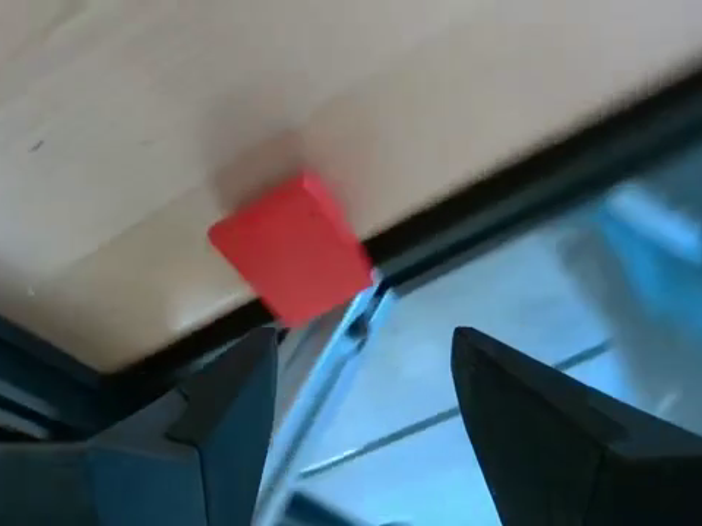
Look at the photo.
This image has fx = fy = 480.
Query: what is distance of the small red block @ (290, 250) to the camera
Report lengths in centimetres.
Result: Around 13.5 centimetres.
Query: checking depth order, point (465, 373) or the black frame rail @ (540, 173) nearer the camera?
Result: That's point (465, 373).
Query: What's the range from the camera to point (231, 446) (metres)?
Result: Estimated at 0.070 metres.
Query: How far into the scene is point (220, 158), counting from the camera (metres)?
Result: Around 0.127 metres.
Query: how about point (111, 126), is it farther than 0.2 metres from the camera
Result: No
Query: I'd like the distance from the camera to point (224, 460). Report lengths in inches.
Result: The depth is 2.6 inches.
